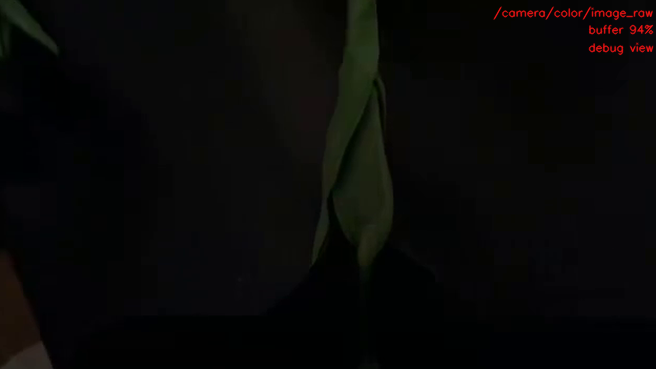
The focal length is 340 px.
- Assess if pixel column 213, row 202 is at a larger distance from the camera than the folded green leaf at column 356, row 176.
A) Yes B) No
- A) Yes
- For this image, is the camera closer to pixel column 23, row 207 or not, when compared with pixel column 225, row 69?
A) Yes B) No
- B) No
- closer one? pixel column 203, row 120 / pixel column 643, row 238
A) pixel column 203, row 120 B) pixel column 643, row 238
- B) pixel column 643, row 238
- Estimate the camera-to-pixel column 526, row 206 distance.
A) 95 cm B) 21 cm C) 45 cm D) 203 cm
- B) 21 cm
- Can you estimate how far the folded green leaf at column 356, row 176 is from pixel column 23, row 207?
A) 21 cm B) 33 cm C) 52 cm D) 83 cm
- B) 33 cm
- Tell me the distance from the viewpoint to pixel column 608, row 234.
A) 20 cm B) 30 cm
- A) 20 cm
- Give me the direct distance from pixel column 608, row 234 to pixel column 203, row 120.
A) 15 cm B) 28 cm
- B) 28 cm
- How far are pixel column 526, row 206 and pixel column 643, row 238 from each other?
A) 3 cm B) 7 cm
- B) 7 cm
